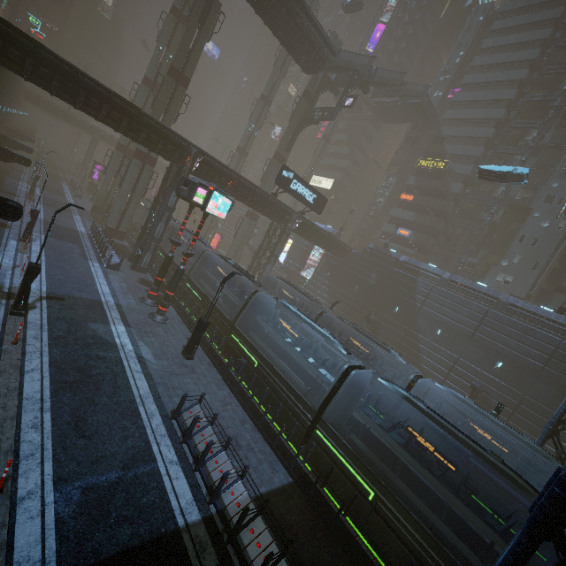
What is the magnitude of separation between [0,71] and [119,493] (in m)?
35.3

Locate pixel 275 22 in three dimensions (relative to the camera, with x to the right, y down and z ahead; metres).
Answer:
(-0.77, -26.69, 29.00)

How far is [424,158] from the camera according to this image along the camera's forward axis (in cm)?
4834

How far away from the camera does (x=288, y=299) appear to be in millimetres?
27984

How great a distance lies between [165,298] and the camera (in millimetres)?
18812

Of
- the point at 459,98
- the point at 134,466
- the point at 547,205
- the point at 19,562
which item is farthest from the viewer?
the point at 459,98

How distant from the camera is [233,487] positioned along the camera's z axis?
9250 millimetres

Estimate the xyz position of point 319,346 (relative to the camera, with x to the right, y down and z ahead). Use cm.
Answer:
(212, 366, 1636)

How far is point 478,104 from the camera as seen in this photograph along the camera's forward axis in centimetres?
4512

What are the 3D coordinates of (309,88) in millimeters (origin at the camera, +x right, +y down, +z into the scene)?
(3696, -26602, 38781)

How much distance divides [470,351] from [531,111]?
133 feet

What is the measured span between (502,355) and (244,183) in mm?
30745

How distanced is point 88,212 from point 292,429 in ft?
132

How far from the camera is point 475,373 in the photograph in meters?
29.1

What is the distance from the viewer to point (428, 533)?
9.37 meters

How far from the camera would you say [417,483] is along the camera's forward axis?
12.1 m

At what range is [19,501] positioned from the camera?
270 inches

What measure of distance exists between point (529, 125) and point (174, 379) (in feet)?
182

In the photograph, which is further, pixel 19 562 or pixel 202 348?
pixel 202 348

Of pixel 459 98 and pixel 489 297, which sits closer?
pixel 489 297

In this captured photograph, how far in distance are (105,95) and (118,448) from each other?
2150 cm

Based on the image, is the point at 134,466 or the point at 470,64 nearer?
the point at 134,466

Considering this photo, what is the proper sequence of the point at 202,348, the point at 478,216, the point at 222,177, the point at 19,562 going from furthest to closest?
the point at 478,216 > the point at 222,177 > the point at 202,348 > the point at 19,562
